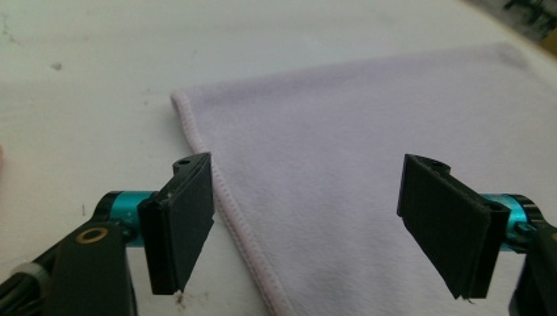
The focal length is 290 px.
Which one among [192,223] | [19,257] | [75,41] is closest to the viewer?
[192,223]

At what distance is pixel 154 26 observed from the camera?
0.216m

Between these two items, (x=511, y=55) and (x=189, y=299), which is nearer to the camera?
(x=189, y=299)

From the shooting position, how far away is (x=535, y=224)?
0.229 ft

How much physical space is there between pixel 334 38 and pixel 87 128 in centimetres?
21.7

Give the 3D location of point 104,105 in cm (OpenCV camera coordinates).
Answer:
(-9.8, -2.9, 16.0)

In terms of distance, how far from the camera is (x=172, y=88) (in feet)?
0.592

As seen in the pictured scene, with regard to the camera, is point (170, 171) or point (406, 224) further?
point (170, 171)

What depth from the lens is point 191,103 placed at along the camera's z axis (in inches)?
6.93

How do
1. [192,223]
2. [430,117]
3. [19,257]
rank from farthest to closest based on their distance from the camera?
[430,117] → [19,257] → [192,223]

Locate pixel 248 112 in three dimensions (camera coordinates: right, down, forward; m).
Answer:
(-0.019, -0.029, 0.183)

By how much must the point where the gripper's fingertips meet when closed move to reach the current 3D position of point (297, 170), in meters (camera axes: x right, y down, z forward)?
(0.001, 0.000, 0.049)

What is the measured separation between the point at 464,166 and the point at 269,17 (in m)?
0.206

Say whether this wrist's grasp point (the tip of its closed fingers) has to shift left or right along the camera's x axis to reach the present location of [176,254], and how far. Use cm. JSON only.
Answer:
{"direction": "left", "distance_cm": 3.4}

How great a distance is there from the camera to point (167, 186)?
2.98 inches

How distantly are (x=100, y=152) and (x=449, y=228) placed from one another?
0.152 m

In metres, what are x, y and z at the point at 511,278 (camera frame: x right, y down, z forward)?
(0.124, 0.064, 0.151)

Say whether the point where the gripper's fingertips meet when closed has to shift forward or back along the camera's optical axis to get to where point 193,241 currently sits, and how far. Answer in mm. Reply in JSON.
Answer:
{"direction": "back", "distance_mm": 34}

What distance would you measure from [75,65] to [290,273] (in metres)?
0.176

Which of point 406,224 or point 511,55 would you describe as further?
point 511,55

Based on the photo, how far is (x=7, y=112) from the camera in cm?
14.3

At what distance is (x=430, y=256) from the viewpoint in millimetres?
83

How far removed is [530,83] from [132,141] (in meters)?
0.394

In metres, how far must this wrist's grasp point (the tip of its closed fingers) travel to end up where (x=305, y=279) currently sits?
0.049

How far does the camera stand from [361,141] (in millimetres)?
190

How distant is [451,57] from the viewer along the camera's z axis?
305 mm

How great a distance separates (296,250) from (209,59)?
14.8cm
